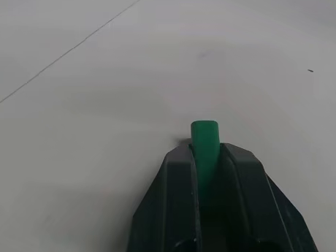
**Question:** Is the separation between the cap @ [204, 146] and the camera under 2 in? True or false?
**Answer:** false

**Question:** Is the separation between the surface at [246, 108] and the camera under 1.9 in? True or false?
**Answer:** false

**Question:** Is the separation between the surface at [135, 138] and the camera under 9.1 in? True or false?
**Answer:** true

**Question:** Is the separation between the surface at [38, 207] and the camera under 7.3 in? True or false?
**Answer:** true

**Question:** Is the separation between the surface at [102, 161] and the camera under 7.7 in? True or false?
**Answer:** true

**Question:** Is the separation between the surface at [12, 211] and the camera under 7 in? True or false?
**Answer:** true

